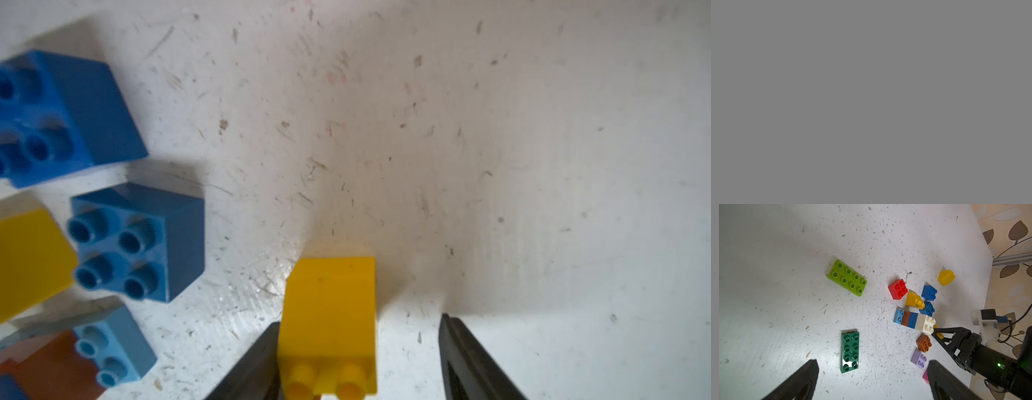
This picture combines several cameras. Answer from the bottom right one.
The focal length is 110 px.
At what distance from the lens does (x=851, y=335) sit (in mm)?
200

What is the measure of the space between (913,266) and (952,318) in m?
0.265

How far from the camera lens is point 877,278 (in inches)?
9.25

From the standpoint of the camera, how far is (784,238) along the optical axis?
149mm

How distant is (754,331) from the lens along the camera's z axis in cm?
13.8

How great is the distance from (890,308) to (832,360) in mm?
148

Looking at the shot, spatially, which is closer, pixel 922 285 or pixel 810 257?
pixel 810 257

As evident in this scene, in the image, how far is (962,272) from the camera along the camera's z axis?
1.462 feet

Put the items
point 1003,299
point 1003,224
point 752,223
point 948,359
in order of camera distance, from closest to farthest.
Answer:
point 752,223 < point 948,359 < point 1003,224 < point 1003,299

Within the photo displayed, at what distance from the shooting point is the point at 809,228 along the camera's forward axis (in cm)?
16.4

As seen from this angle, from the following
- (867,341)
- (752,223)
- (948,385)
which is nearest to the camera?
(948,385)

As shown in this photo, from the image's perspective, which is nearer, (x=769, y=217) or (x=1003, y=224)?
(x=769, y=217)

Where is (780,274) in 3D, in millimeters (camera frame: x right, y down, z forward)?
(-127, -34, 149)

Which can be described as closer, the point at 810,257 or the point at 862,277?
the point at 810,257

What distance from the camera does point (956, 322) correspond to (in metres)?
0.440

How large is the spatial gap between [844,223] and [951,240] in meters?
0.367

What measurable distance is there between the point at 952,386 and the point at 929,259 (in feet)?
1.058

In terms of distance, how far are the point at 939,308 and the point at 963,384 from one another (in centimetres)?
33.7

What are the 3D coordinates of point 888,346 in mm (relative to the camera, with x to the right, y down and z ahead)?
(30, 97, 262)

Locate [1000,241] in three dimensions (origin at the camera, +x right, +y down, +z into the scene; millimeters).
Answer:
(607, -278, 569)

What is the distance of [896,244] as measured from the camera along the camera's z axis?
25.6 cm

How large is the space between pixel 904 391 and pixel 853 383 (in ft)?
0.537

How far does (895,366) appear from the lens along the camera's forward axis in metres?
0.277
